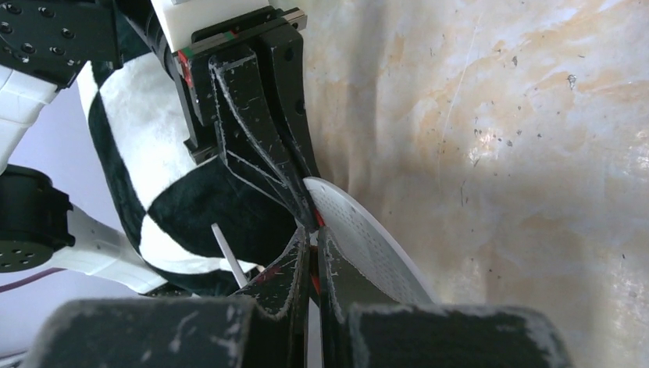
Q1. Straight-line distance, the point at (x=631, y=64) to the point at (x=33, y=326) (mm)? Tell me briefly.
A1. The distance is about 1034mm.

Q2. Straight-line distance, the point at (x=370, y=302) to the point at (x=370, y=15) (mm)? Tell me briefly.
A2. The distance is about 246mm.

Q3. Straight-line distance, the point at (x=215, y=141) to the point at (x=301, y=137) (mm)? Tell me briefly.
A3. The distance is about 66mm.

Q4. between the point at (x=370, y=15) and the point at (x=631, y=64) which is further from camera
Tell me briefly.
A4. The point at (x=370, y=15) is the farther one.

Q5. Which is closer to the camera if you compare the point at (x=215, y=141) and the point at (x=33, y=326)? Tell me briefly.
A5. Closer: the point at (x=215, y=141)

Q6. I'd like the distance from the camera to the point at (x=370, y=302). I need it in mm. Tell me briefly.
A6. Close to 73mm.

